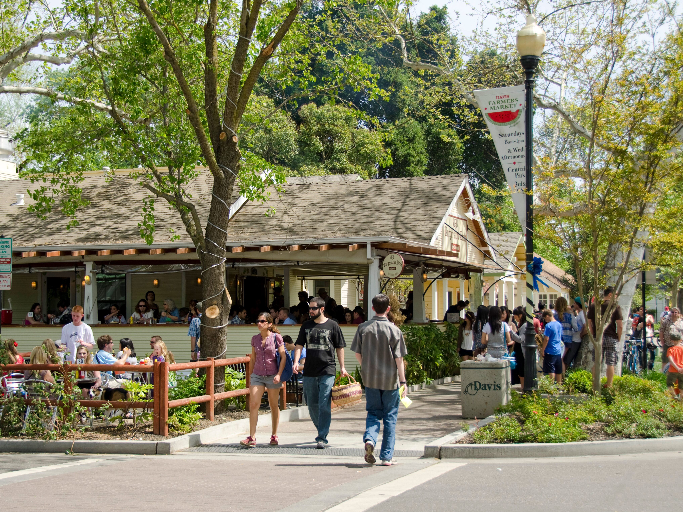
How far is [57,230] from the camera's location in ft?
58.2

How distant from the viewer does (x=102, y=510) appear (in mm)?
5955

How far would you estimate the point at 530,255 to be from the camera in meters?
10.8

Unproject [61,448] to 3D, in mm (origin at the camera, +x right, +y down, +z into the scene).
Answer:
(-3630, 2496, 9254)

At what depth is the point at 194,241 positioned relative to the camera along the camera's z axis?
11.8 m

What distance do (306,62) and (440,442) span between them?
24.8 ft

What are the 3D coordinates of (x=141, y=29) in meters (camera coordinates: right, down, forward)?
(-3.36, -3.81, 12.07)

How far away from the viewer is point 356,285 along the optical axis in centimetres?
3324

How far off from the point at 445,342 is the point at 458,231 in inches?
154

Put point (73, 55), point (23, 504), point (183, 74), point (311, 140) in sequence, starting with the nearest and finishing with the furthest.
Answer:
point (23, 504) < point (183, 74) < point (73, 55) < point (311, 140)

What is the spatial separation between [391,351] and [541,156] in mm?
5723

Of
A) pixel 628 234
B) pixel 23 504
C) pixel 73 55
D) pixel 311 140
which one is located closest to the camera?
pixel 23 504

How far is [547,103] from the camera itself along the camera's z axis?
56.4ft

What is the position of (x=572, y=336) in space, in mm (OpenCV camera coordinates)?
(4651, 1629, 14636)

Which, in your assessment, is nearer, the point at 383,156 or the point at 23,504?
the point at 23,504

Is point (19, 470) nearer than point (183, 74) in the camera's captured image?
Yes

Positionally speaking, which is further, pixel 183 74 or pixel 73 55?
pixel 73 55

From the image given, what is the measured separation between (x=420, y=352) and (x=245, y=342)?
3913 millimetres

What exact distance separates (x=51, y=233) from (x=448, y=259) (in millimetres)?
9907

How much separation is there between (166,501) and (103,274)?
14969 mm

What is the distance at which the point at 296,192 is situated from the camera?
19.0m

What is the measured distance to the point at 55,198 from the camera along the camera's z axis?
66.7ft

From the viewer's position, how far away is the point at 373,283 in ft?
47.9
